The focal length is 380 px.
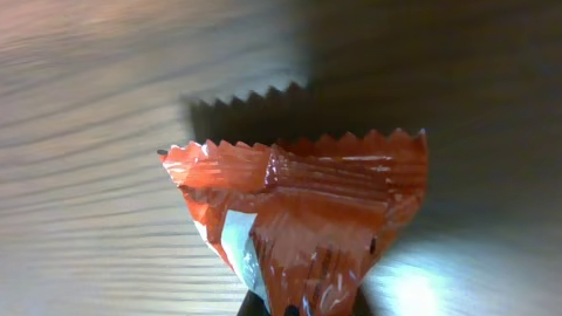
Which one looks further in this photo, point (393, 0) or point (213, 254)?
point (213, 254)

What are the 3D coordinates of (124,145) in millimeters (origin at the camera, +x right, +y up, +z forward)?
(-38, 3, 94)

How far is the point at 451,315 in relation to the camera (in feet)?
0.304

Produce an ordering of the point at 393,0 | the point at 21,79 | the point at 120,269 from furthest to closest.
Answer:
the point at 120,269 → the point at 21,79 → the point at 393,0

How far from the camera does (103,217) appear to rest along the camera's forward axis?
10.9 cm

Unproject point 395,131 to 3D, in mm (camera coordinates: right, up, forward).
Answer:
(22, 5, 72)

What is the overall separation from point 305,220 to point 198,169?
2.6 centimetres

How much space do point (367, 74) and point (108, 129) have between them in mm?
63

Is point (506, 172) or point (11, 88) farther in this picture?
point (11, 88)

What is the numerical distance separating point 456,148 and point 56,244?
0.398 ft

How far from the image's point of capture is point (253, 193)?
7.6cm

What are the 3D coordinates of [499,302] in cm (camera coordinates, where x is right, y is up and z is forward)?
(5.1, -3.4, 8.7)

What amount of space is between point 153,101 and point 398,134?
53 millimetres

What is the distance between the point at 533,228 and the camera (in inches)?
2.97

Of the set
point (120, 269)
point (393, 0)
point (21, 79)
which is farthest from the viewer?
point (120, 269)

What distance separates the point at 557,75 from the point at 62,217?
12.7cm

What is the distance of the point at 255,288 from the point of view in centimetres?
7.0

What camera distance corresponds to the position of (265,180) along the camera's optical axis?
0.250 feet

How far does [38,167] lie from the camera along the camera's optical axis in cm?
10.7

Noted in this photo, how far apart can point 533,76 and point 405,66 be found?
2.1 centimetres

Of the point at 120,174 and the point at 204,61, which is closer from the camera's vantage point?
the point at 204,61

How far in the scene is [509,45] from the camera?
0.061 metres

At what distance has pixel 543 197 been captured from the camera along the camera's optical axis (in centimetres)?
7.2
